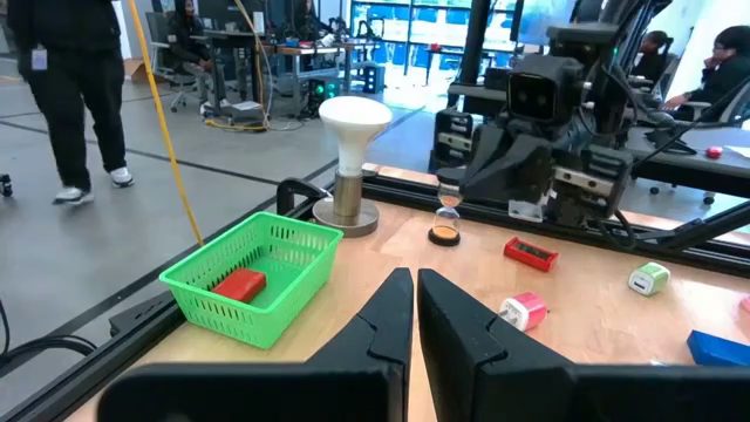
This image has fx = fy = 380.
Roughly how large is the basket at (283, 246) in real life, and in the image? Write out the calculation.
Real size ≈ 16.6 cm
Edges: (195, 323), (340, 231)
Apparent size = √((340 - 195)² + (323 - 231)²) = 172 px
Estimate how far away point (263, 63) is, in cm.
390.9
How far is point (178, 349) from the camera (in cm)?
32.4
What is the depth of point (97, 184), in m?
2.54
